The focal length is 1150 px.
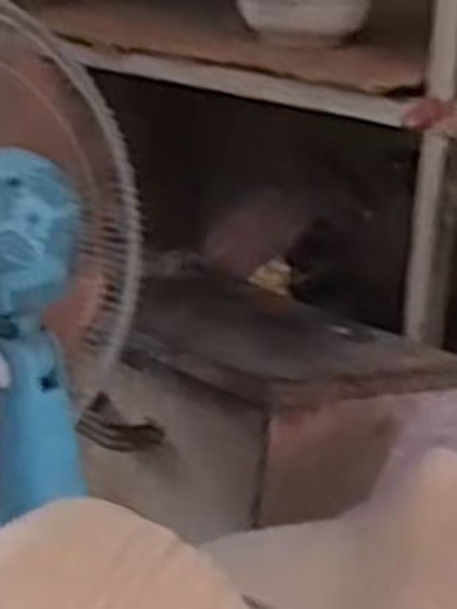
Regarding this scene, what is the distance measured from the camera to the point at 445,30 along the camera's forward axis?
107.0cm

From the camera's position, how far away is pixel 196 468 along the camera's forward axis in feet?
3.366

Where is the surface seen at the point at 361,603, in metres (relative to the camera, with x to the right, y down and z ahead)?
(0.087, 0.196, 0.752)

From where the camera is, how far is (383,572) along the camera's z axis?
0.784 metres

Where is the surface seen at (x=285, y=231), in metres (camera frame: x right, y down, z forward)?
(0.087, -0.111, 1.814)

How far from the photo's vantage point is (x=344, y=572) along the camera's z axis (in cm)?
78.2

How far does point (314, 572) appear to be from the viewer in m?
0.777

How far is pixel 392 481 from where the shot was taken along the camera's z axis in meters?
0.878

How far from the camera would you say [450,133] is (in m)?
1.061

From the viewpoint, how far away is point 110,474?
1.136 meters

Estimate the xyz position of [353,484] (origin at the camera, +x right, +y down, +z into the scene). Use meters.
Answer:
(0.106, 0.153, 0.979)

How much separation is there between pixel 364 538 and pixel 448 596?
0.252 ft

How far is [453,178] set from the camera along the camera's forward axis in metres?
1.109
